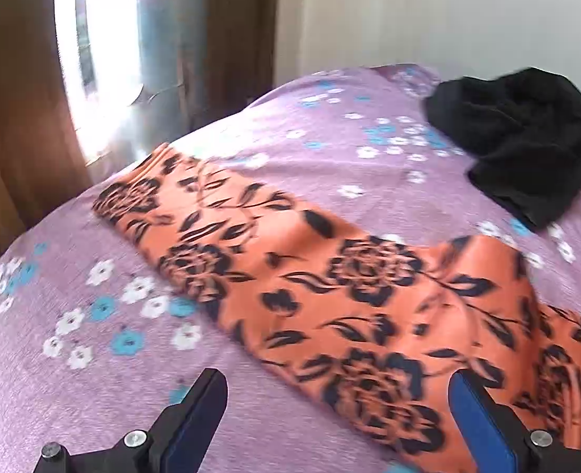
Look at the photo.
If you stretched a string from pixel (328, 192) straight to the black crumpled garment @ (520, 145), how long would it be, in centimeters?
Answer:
Best guess: 24.2 centimeters.
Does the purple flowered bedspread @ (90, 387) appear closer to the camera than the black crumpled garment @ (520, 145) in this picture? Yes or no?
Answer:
yes
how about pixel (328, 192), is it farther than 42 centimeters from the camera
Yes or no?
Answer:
no
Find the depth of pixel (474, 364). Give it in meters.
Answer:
Approximately 0.144 meters.
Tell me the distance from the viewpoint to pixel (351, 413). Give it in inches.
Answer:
Estimated at 6.0 inches.
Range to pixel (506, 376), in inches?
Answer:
Somewhere near 5.2 inches.
